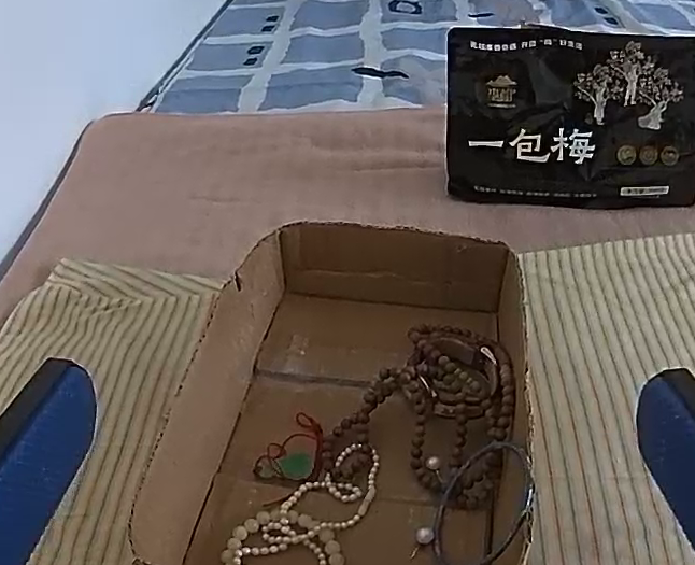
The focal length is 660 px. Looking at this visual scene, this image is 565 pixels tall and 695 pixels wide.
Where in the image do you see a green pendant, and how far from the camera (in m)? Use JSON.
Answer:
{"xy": [292, 463], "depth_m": 0.369}

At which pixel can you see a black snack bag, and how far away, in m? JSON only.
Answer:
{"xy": [578, 122], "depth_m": 0.530}

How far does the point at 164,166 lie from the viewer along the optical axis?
25.46 inches

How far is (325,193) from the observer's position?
0.598 meters

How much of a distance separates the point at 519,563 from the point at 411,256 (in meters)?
0.235

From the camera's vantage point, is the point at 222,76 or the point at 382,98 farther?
the point at 222,76

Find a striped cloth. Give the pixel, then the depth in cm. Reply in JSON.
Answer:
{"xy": [680, 351], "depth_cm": 41.3}

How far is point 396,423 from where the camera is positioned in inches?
15.39

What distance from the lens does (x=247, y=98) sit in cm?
80.0

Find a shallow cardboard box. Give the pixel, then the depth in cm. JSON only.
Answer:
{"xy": [411, 256], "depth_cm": 44.6}

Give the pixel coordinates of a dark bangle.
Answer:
(486, 504)

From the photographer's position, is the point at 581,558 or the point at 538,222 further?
the point at 538,222

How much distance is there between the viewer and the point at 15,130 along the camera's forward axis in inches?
21.94

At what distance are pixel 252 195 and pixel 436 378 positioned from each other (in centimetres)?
29.6

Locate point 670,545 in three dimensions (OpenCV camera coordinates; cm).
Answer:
(17.0, 14.8, 30.8)

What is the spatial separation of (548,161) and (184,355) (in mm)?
337

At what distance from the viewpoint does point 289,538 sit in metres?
0.326

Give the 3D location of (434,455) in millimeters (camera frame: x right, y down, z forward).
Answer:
(49, 100, 371)

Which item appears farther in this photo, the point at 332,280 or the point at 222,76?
the point at 222,76

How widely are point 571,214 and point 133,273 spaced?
36.8cm

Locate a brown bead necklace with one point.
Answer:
(443, 375)

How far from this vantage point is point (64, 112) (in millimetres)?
646

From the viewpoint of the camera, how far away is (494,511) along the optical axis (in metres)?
0.335
